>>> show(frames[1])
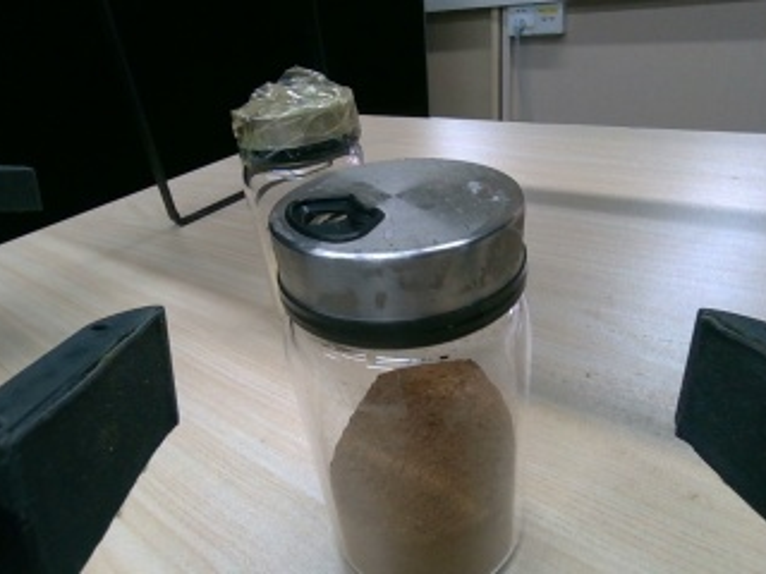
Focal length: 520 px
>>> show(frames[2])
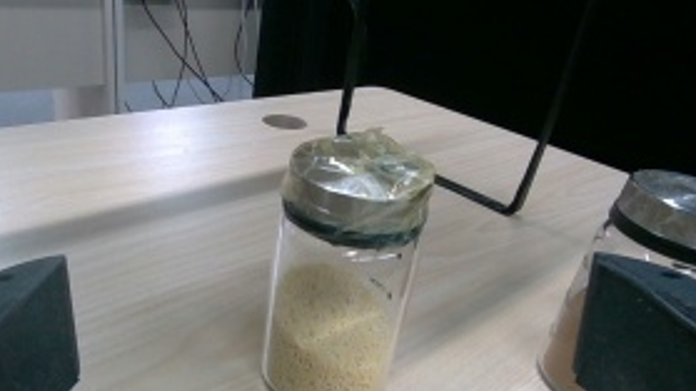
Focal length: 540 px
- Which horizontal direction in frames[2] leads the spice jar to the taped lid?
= left
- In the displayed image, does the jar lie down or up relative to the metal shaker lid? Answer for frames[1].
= up
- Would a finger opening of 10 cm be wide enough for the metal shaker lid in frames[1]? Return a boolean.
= true
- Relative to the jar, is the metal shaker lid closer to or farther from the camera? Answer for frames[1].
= closer
